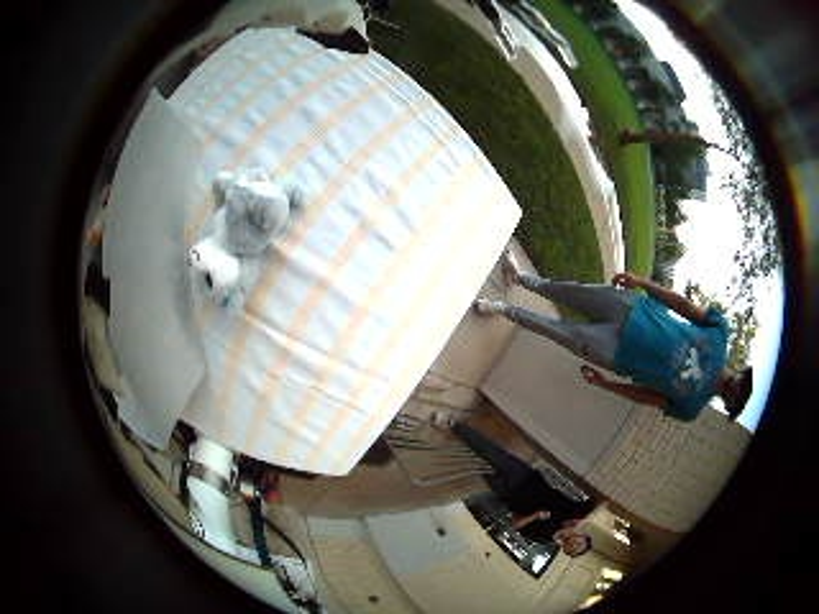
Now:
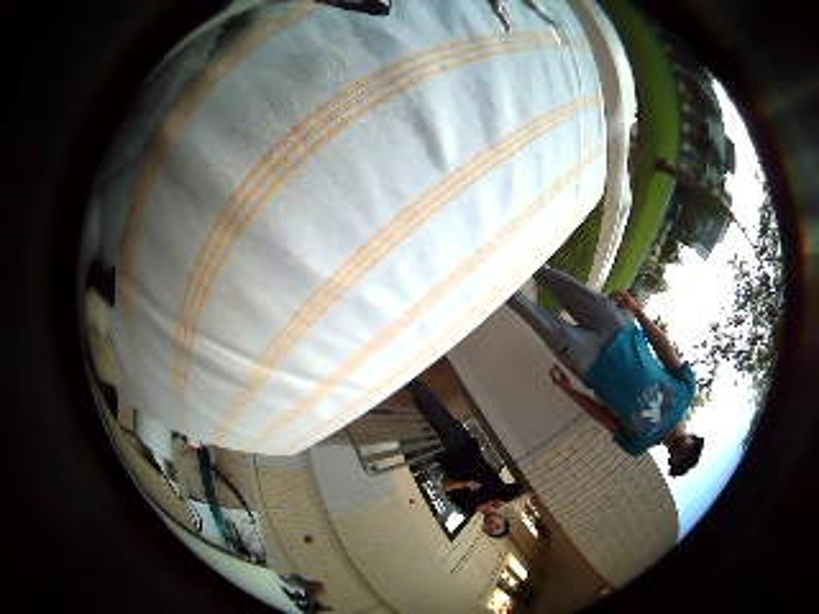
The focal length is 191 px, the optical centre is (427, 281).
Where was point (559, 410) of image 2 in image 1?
[610, 411]
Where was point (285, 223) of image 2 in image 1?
[342, 287]
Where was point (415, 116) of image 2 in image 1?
[378, 239]
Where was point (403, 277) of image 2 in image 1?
[393, 303]
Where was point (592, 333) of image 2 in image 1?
[606, 323]
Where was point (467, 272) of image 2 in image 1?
[427, 295]
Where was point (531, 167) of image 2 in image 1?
[440, 233]
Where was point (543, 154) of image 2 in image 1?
[445, 223]
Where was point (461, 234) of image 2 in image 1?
[415, 276]
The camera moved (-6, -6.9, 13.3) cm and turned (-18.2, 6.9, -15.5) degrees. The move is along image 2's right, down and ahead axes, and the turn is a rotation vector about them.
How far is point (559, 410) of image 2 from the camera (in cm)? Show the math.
In image 1: (610, 411)
Lens distortion: too large to triangulate
Depth by eye ≈ 96.8 cm
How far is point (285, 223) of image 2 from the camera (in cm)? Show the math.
In image 1: (342, 287)
Lens distortion: too large to triangulate
Depth by eye ≈ 7.2 cm
